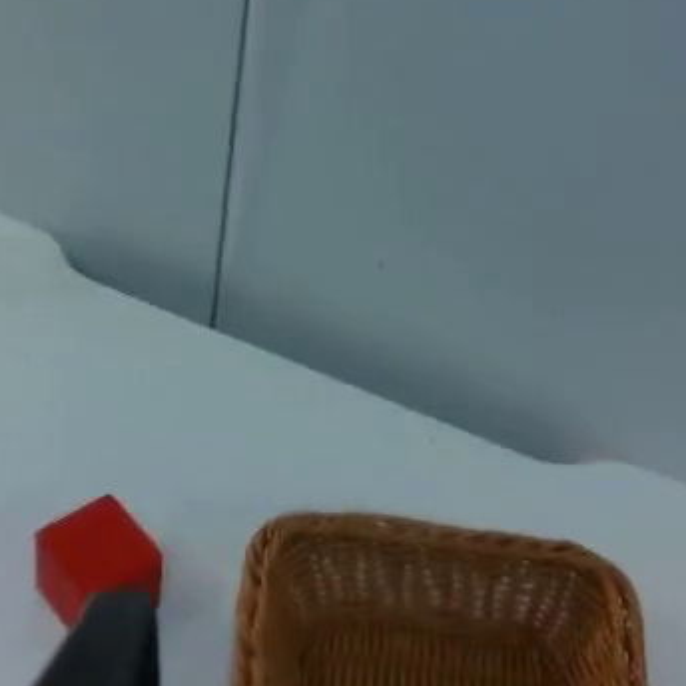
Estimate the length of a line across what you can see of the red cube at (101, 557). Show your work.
True size: about 6.4 cm
Edge pixels: (37, 573), (156, 545)
Apparent size = sqrt((156 - 37)^2 + (573 - 545)^2) = 122 px
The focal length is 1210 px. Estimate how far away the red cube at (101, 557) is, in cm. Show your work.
Distance = focal length * true size / apparent size = 1210 * 6.4 / 122 = 63.5 cm
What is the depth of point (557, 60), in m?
0.62
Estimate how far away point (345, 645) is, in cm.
62.7
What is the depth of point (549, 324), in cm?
72.5
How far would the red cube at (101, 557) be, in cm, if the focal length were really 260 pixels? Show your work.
Distance = focal length * true size / apparent size = 260 * 6.4 / 122 = 13.6 cm
